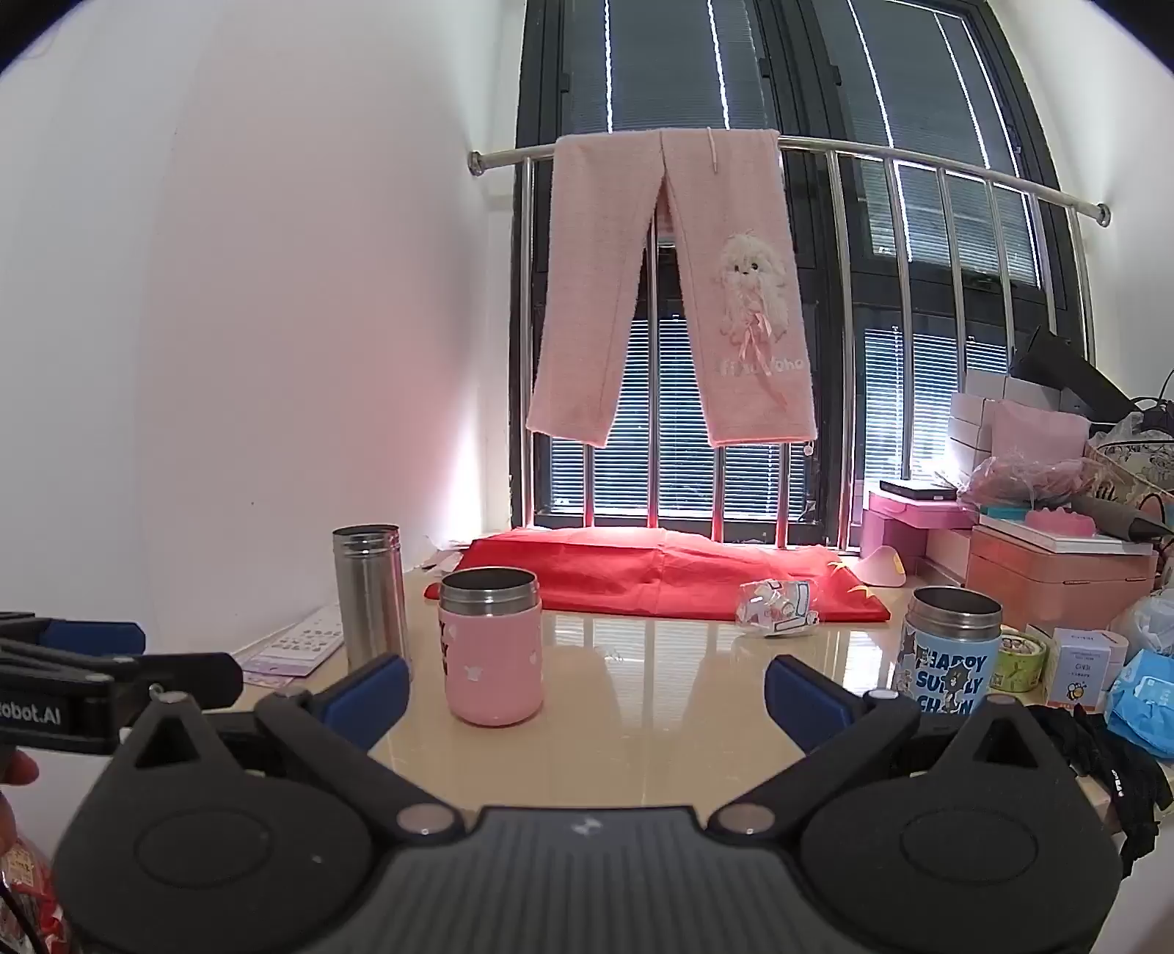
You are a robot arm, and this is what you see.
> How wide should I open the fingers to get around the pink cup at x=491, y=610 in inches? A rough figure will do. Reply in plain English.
Maybe 3 inches.
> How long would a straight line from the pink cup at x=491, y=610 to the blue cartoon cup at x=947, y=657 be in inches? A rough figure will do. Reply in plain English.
13 inches
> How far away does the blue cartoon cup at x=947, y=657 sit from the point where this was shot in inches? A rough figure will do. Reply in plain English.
The camera is 12 inches from the blue cartoon cup at x=947, y=657.
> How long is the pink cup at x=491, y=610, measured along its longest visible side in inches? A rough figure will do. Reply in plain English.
5 inches end to end.
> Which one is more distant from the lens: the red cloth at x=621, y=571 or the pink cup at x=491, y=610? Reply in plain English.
The red cloth is the farther one.
